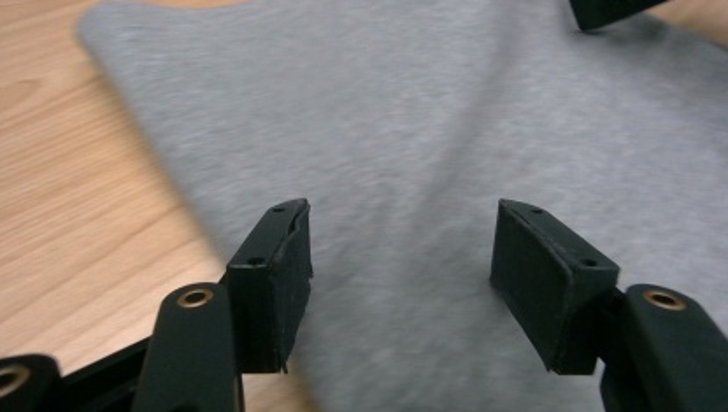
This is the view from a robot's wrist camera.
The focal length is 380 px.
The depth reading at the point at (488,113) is 15.4 cm.
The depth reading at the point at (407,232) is 12.1 cm.
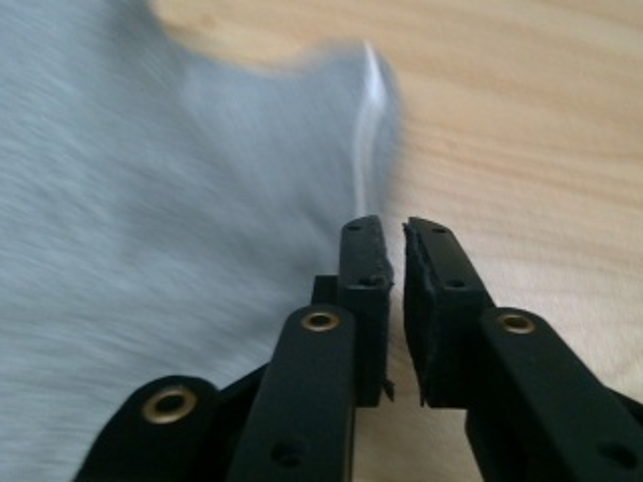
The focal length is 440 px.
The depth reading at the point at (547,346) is 6.4 cm.
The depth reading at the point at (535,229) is 12.5 cm.
